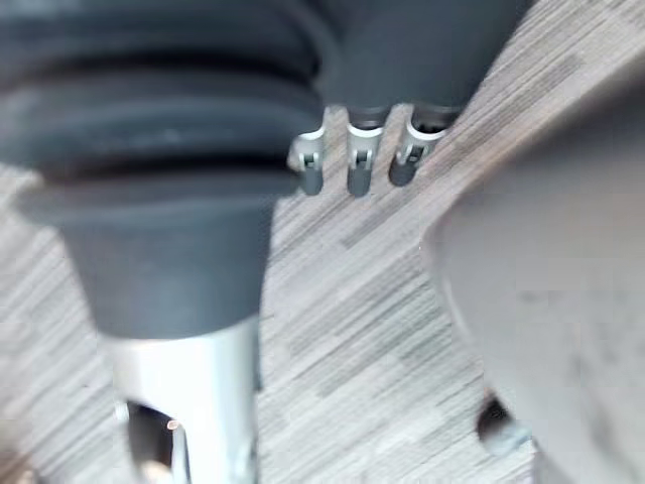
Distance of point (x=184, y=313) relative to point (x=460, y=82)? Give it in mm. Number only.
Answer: 81
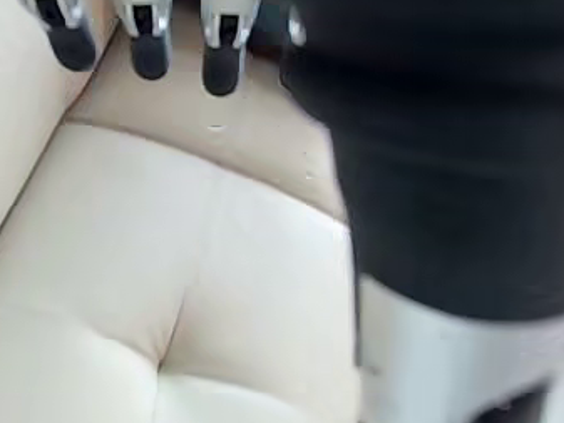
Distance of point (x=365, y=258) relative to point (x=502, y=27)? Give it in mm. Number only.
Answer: 33
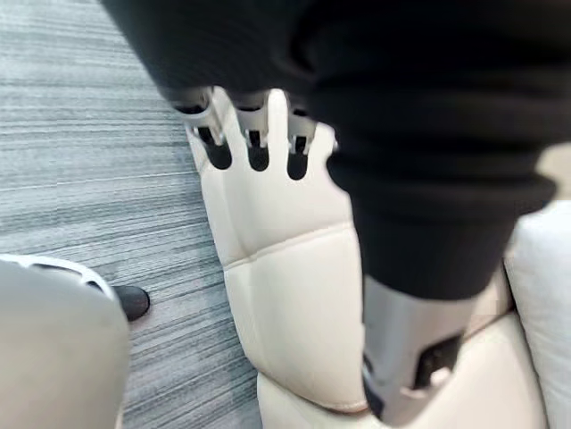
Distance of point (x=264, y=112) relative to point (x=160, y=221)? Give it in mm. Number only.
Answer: 490
